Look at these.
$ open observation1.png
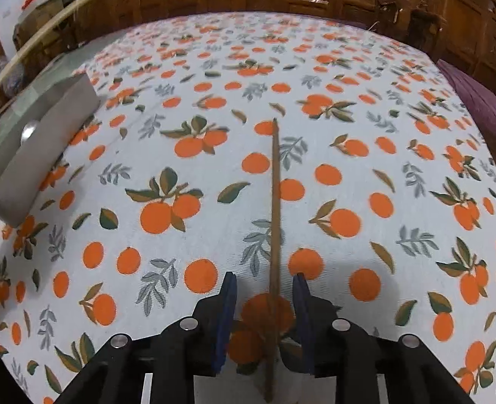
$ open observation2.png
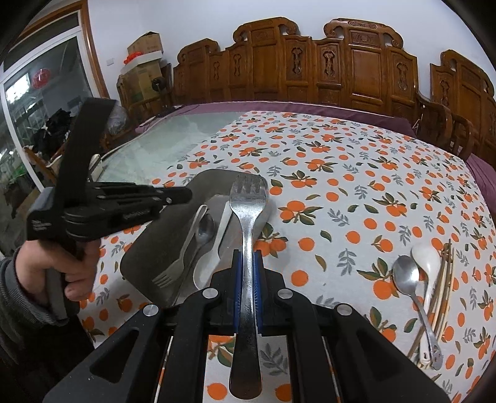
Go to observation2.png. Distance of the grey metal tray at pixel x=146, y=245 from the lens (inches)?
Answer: about 9.0 in
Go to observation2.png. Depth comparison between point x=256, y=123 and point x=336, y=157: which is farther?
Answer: point x=256, y=123
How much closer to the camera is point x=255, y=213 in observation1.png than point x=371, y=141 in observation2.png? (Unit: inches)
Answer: 9.9 in
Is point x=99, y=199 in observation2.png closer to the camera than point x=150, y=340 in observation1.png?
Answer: no
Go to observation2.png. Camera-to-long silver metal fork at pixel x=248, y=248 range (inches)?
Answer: about 4.8 in
